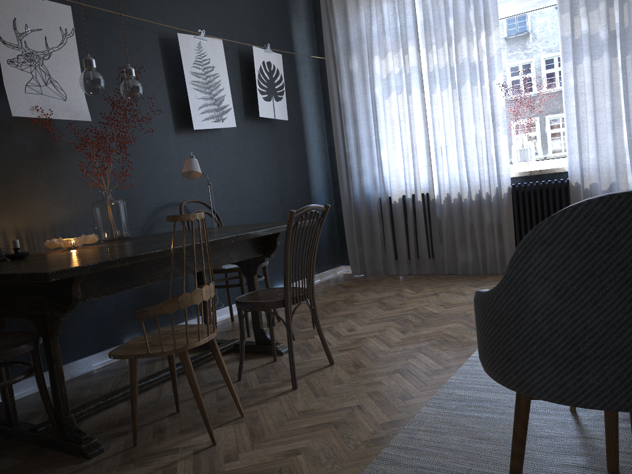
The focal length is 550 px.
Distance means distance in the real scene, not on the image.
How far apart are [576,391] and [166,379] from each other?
2159 mm

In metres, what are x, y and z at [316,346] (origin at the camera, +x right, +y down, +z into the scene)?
(0.01, 0.57, 3.11)

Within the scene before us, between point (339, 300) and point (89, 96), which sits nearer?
point (89, 96)

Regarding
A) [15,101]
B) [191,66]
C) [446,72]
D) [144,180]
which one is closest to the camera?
[15,101]

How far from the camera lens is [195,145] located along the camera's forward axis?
13.1 ft

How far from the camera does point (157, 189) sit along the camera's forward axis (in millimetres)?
3671

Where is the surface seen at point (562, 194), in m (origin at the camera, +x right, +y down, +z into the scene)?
(1.94, -0.40, 4.30)

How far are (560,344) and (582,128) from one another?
11.4 feet

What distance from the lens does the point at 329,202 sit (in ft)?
18.1

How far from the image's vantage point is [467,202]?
15.3 ft

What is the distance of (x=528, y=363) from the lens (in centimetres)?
123

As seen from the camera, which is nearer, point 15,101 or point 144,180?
point 15,101

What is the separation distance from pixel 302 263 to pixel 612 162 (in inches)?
111

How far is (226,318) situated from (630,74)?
342 cm

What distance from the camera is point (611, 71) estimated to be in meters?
3.95

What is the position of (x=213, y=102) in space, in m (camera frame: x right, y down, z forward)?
(-0.76, -1.06, 4.03)

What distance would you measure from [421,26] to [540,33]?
0.98 m

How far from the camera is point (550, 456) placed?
1.65 meters

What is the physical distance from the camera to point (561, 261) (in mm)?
1119

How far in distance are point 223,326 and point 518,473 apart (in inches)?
108

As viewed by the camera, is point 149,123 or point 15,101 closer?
point 15,101

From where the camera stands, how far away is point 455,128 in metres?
4.61

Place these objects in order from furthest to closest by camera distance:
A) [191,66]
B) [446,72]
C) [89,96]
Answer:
1. [446,72]
2. [191,66]
3. [89,96]
